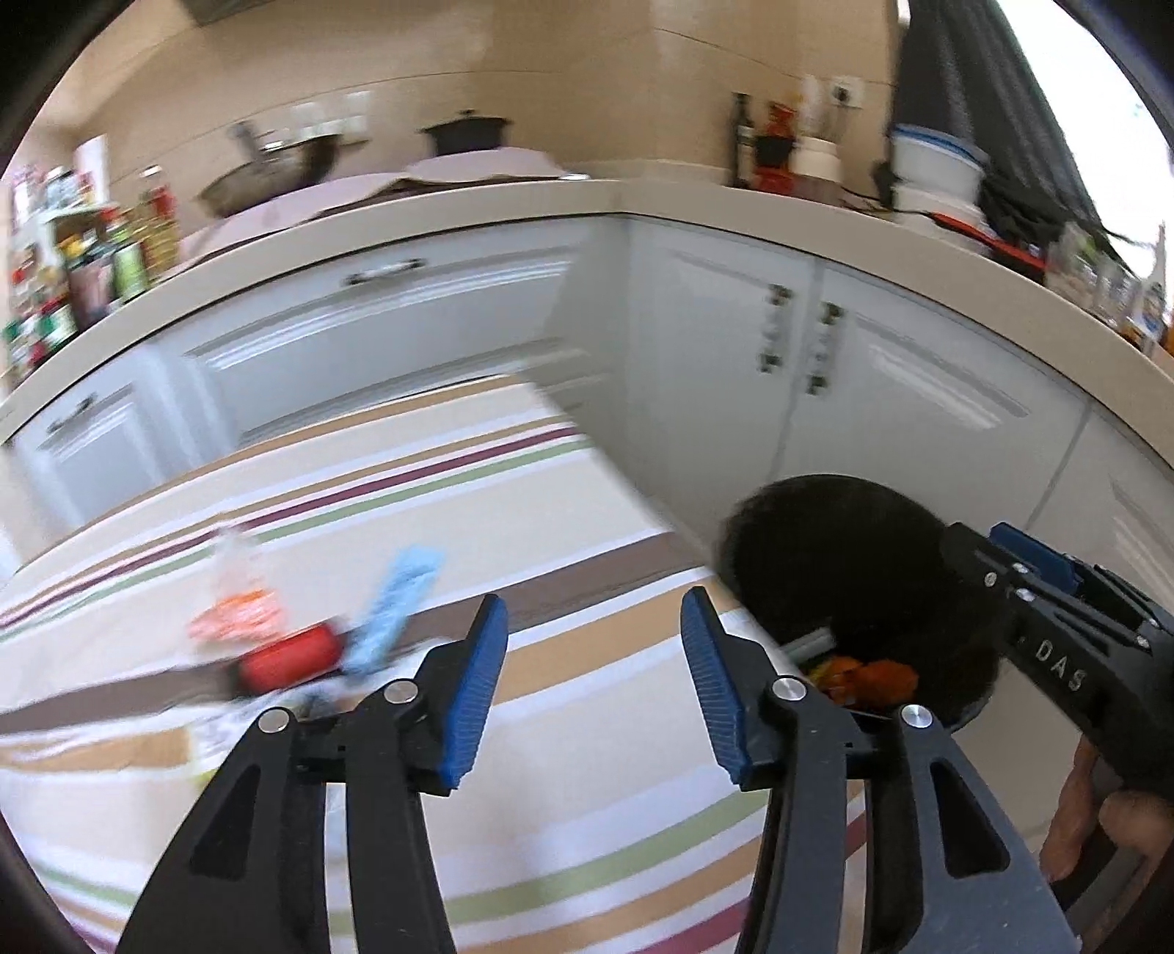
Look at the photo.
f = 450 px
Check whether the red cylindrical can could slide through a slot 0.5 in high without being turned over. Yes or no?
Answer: No.
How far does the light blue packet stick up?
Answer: 0.7 in.
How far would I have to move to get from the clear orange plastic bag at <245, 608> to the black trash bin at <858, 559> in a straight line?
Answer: 20.5 in.
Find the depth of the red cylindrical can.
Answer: 6.4 in.
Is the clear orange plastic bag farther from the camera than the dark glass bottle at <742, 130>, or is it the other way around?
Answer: The dark glass bottle.
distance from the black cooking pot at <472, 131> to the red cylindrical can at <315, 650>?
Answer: 37.1 in.
